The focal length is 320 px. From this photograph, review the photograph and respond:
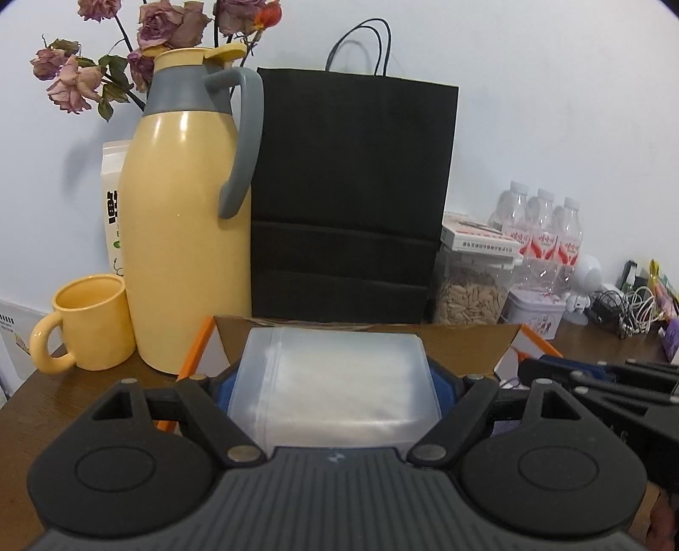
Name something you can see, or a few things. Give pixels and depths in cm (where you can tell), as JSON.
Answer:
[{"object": "black paper bag", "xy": [357, 195], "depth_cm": 37.5}, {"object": "tall yellow jug", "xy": [187, 237], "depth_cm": 24.2}, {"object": "bench", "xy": [64, 390]}, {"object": "open cardboard box", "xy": [467, 348], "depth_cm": 31.2}, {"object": "yellow mug", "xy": [93, 322], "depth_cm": 24.5}, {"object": "soft clear pouch", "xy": [335, 382]}]

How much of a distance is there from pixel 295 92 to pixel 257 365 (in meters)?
0.342

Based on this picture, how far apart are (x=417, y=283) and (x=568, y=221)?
0.337 meters

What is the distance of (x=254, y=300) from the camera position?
0.422 metres

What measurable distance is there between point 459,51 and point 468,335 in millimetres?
444

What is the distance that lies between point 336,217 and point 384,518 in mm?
365

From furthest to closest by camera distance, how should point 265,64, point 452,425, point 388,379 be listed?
point 265,64, point 388,379, point 452,425

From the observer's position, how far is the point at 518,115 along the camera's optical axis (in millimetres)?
423

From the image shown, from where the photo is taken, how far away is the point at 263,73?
323 millimetres

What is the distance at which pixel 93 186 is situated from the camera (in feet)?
1.497

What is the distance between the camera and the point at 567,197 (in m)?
0.449

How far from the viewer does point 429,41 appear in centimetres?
38.2

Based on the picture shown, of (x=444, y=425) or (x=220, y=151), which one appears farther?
(x=220, y=151)

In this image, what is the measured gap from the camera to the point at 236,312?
0.978 ft

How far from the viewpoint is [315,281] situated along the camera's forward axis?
0.411 m

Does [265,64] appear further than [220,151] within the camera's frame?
Yes

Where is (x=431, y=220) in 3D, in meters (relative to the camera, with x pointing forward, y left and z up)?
(0.375, -0.115, 0.078)

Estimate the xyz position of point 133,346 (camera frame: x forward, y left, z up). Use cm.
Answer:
(29.9, 23.0, -7.2)
